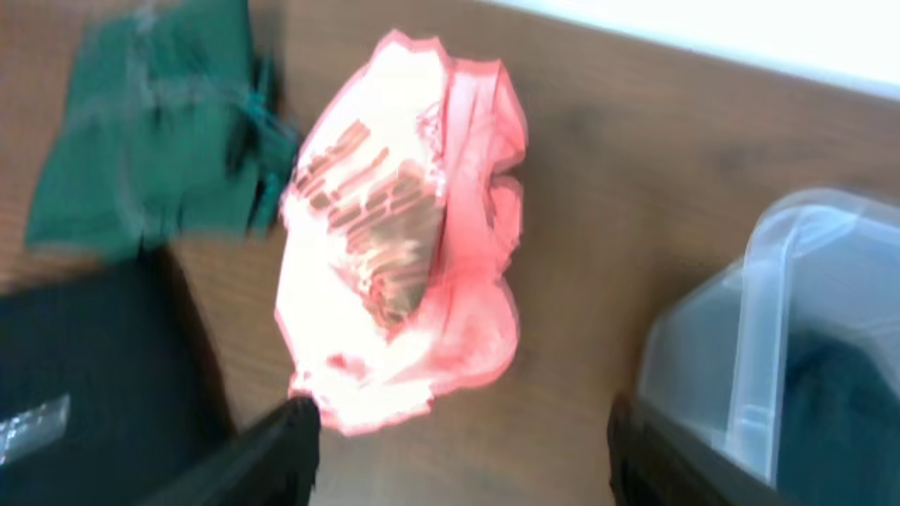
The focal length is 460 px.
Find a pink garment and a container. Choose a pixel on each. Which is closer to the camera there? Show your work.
Pink garment: pixel (398, 321), depth: about 23.0 cm
Container: pixel (813, 279), depth: about 19.8 cm
Depths: 19.8 < 23.0
Closer: container
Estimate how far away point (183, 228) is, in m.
0.27
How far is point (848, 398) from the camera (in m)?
0.23
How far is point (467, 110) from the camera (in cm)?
28.5
